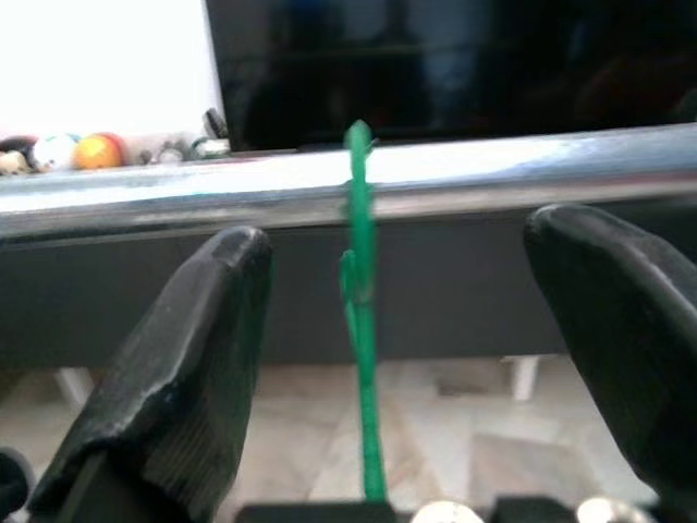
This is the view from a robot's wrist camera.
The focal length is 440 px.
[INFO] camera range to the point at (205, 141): 1.10 m
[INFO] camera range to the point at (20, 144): 1.09 m
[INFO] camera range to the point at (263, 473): 0.93 m
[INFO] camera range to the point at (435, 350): 0.87 m
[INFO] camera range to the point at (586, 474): 0.89 m
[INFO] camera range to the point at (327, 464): 0.94 m
